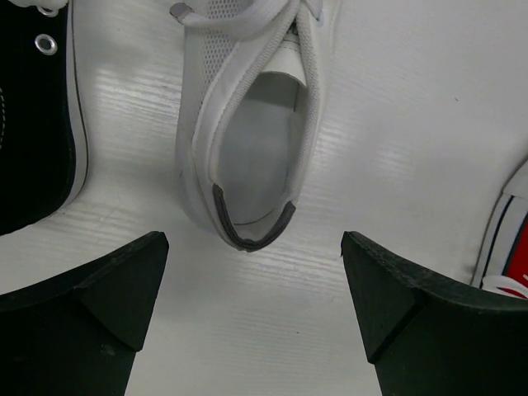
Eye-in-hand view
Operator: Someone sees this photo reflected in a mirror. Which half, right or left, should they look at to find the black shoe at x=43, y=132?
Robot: right
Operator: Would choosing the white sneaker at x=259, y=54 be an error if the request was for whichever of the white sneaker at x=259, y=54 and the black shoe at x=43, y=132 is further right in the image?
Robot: no
